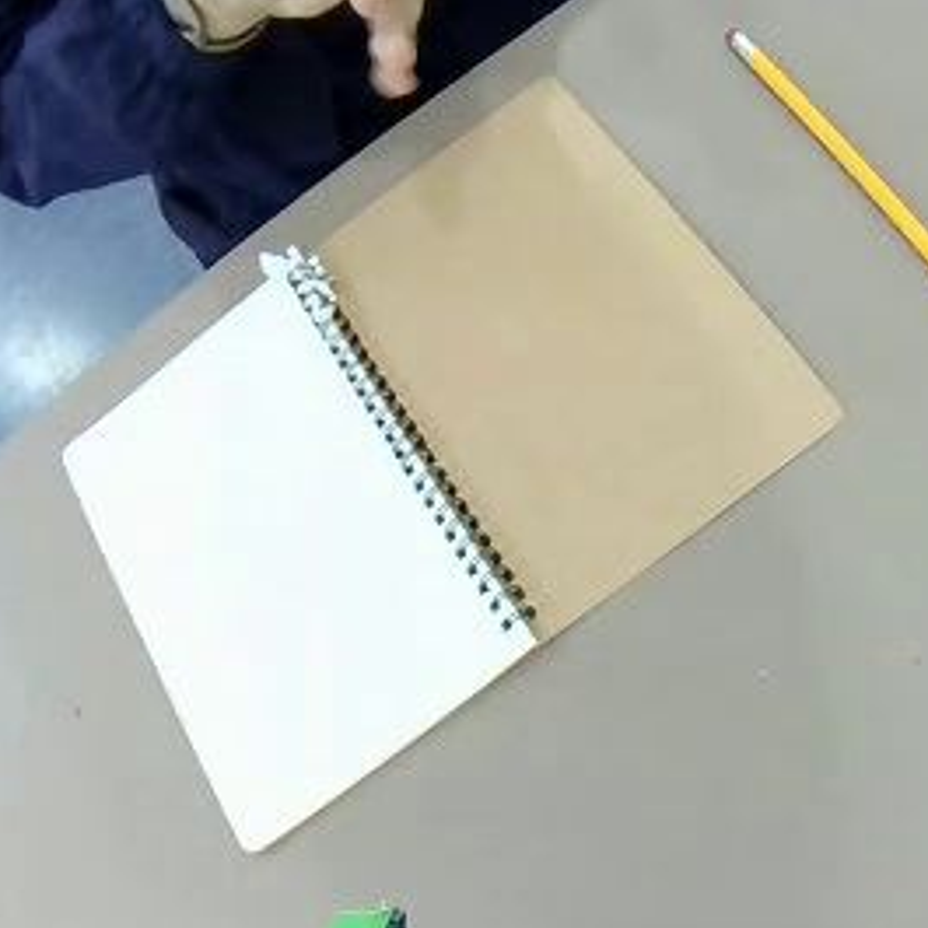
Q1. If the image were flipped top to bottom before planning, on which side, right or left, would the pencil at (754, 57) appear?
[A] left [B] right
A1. [B]

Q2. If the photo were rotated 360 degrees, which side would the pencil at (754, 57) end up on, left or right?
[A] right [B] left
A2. [A]

